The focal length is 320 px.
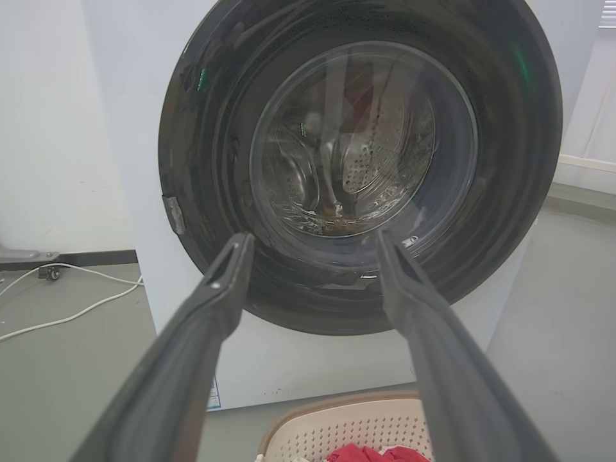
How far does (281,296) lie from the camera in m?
0.46

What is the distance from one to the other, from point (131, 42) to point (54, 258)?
1.06 m

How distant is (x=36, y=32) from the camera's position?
77.2 cm

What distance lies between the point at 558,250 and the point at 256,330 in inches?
45.62

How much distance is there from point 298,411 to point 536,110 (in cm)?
51.9

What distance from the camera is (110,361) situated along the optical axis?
75.3cm

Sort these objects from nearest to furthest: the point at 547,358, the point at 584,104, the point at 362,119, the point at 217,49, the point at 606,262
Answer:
the point at 217,49, the point at 362,119, the point at 547,358, the point at 606,262, the point at 584,104

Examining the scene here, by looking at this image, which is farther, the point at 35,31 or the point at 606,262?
the point at 606,262

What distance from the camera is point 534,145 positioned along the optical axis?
1.270 feet

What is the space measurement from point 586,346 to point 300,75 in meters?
0.90

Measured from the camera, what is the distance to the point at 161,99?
13.59 inches

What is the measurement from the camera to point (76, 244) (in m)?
1.10

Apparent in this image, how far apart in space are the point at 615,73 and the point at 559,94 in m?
1.55

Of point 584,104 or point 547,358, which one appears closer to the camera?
point 547,358

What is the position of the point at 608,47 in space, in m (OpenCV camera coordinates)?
(1.343, -0.820, 1.265)

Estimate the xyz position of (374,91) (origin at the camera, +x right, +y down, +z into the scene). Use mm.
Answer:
(85, -179, 396)

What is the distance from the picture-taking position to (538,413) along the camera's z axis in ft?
1.90

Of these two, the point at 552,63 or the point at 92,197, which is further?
the point at 92,197

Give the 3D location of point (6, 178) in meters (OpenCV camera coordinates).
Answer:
(-0.909, -0.157, 0.948)

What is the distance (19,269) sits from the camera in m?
1.08

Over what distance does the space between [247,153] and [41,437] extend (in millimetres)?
675

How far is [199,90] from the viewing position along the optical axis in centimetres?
32.5

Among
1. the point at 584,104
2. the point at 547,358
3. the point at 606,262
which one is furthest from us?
the point at 584,104
